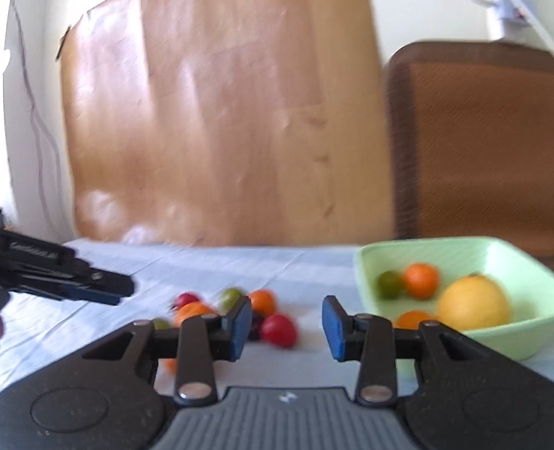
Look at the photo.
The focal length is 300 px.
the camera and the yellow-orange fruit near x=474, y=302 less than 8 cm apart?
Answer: no
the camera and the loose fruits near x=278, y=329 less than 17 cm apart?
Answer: no
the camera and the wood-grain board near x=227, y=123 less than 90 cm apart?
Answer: yes
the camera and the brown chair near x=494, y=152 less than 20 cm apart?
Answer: no
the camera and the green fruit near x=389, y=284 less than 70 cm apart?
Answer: yes
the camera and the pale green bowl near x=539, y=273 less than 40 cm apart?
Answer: yes
